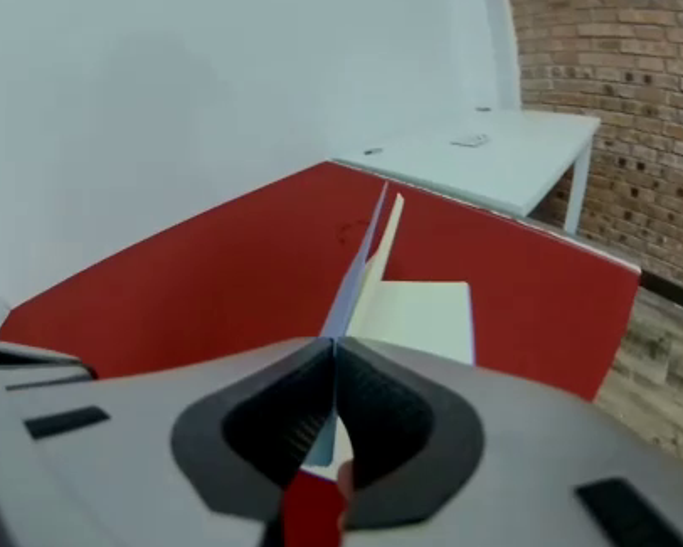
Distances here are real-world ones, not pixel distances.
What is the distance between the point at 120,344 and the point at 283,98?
0.714m

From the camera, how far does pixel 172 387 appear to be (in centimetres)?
6.6

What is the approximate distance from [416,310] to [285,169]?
0.636 metres

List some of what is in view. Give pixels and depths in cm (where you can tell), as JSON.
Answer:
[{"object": "cover", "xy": [362, 258]}, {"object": "cream page", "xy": [418, 315], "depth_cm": 26.4}]

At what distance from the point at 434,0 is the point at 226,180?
3.661ft

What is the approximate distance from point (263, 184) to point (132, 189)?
381 millimetres

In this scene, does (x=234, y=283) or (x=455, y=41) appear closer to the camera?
(x=234, y=283)

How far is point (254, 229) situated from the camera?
51.5cm

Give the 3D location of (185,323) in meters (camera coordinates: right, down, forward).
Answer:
(-0.224, 0.082, 0.343)

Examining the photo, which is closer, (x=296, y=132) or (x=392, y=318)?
(x=392, y=318)

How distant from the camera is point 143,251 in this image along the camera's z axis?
0.558 m

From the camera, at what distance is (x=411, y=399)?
7.4 centimetres

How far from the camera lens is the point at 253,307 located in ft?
1.132

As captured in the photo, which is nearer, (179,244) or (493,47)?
(179,244)

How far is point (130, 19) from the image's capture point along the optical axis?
0.306 meters

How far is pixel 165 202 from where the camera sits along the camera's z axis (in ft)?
1.980

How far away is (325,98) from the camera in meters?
0.670

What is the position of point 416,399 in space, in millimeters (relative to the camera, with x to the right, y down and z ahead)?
(22, 38, 73)
